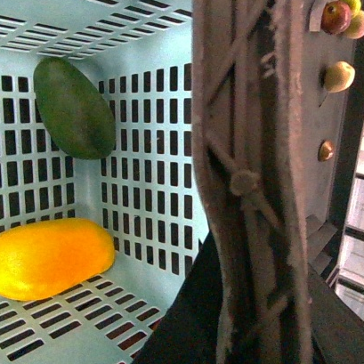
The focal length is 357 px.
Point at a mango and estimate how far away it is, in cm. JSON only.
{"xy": [44, 258], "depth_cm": 29.8}
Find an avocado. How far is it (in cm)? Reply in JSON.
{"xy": [75, 107], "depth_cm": 30.4}
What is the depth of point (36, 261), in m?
0.293
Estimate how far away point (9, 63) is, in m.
0.292
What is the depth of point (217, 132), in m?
0.075
